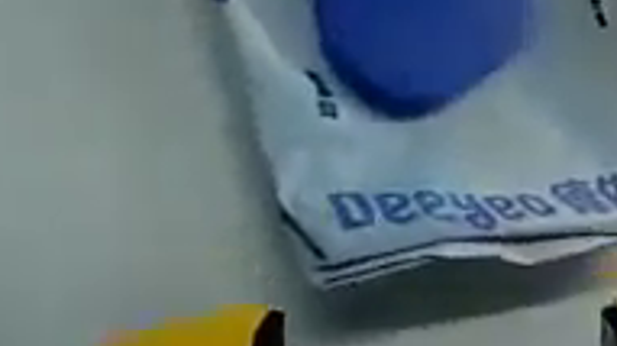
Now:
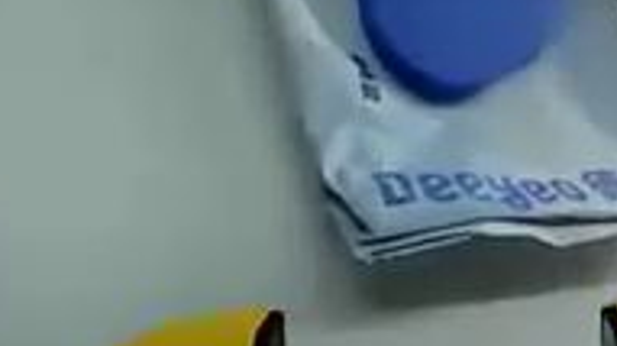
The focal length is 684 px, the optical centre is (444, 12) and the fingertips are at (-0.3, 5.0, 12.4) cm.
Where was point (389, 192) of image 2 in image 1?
[346, 214]
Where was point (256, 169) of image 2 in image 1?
[212, 190]
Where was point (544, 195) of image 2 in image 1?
[510, 212]
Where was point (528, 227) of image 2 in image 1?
[492, 247]
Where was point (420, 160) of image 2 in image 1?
[379, 179]
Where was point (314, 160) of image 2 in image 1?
[270, 181]
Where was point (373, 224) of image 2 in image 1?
[328, 249]
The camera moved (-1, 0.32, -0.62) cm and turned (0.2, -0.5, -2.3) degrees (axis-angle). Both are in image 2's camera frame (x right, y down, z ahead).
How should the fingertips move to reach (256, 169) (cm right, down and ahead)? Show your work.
Same point in image 1: (212, 190)
Lens distortion: too large to triangulate
Depth: about 16.1 cm
Right of the camera: about -4.6 cm
Down from the camera: about 3.9 cm
Offset = (right, down, depth) - fingertips = (-4.6, 3.9, 16.1) - (-0.3, 5.0, 12.4) = (-4.3, -1.1, 3.7) cm
If I closed now, would that point be between the fingertips? no
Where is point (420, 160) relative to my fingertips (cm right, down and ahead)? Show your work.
Same point in image 1: (379, 179)
Lens distortion: small
With the camera's turn undone = (379, 179) rotated by (-0.2, 0.5, 2.3) degrees = (378, 179)
Shift in x = 378 - 420 = -42 px
Pixels from centre = 378 - 444 = -66 px
Depth = (focal length * move right - pixels from centre * move ahead) / shift = (684 * (-1) - (-66) * (-0.62)) / (-42) = (-684 - 40.92) / (-42) = -724.92 / (-42) = 17.3 cm
Right of the camera = (x - centre x) * depth / focal length = (420 - 444) * 17.3 / 684 = -0.6 cm
Down from the camera = (y - centre y) * depth / focal length = (160 - 12) * 17.3 / 684 = 3.7 cm
Offset = (right, down, depth) - fingertips = (-0.6, 3.7, 17.3) - (-0.3, 5.0, 12.4) = (-0.3, -1.3, 4.9) cm
If I closed now, would that point be between the fingertips? no
